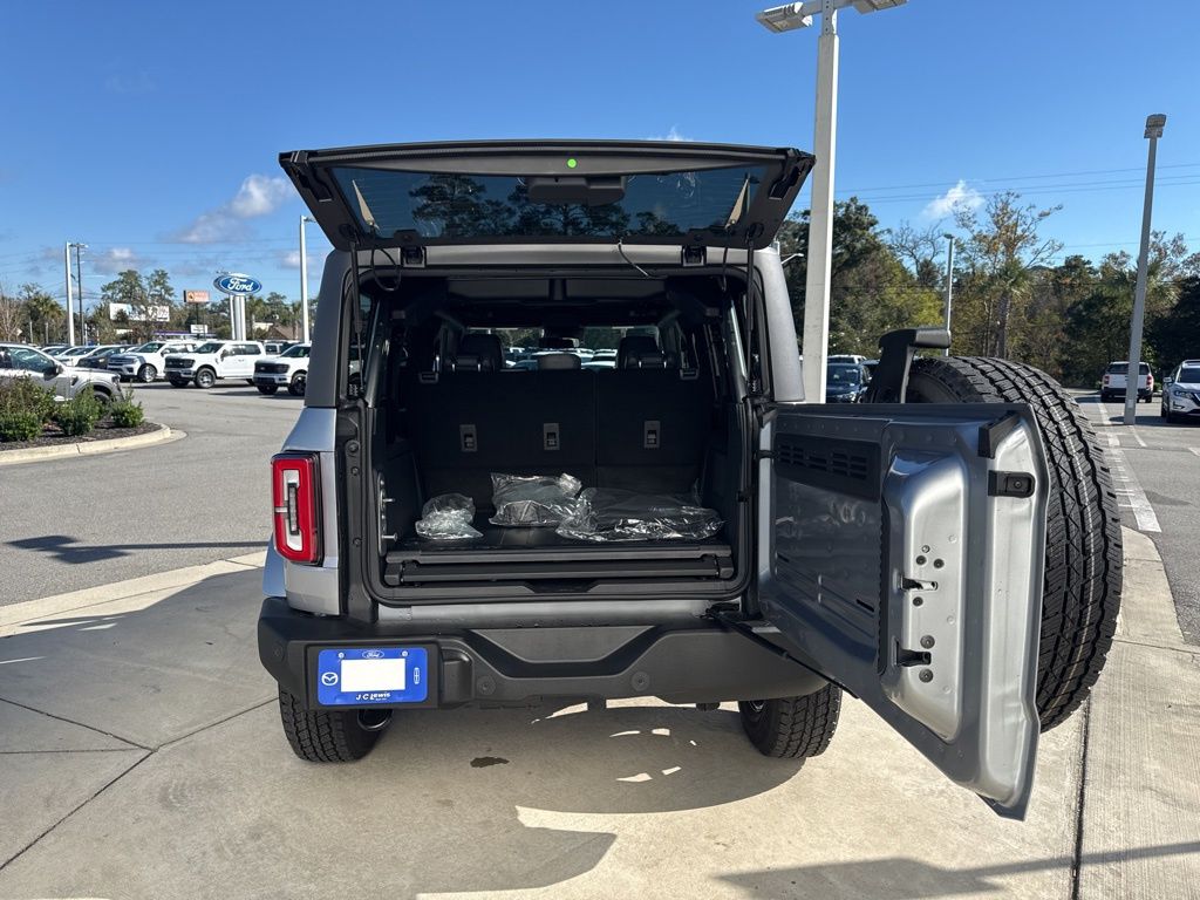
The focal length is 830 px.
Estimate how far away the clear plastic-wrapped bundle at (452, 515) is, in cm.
339.5
